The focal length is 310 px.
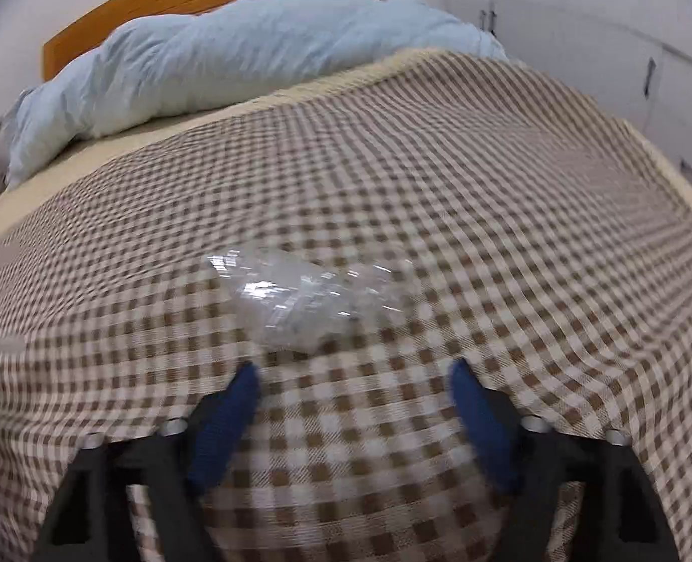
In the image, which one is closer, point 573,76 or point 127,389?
point 127,389

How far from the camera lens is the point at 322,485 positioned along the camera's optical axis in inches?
3.38

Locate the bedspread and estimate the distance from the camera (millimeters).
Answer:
(507, 250), 155 millimeters

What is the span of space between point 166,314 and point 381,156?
20.2cm

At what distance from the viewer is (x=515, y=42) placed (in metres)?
0.858

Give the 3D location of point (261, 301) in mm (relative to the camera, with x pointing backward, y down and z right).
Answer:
(-130, 9, -36)

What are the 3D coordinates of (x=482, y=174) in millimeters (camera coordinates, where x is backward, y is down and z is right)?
(-215, -83, 106)

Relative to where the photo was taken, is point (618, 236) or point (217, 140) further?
point (217, 140)

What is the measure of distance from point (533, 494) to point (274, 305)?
0.376 ft

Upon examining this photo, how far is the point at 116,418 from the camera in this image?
0.353ft

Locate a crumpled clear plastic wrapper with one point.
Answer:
(302, 295)

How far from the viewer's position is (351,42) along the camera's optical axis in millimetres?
361

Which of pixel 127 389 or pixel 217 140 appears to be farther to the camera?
pixel 217 140

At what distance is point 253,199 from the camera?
0.710ft

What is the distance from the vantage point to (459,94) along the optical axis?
1.094 feet

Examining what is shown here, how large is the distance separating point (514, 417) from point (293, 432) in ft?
0.239

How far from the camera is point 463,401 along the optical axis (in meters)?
0.094

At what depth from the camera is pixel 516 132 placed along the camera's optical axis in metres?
0.272

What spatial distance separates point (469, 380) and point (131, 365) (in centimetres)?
15.7
